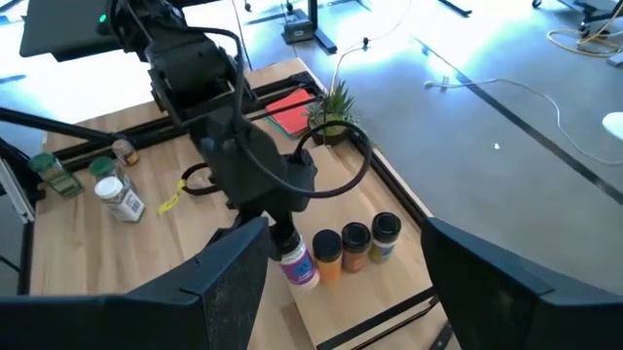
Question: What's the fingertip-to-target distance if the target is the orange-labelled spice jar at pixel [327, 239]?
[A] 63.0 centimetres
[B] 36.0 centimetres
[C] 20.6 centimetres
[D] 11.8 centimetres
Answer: [B] 36.0 centimetres

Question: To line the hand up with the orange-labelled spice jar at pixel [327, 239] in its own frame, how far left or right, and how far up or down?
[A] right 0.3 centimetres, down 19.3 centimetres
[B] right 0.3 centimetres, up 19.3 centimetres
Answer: [A] right 0.3 centimetres, down 19.3 centimetres

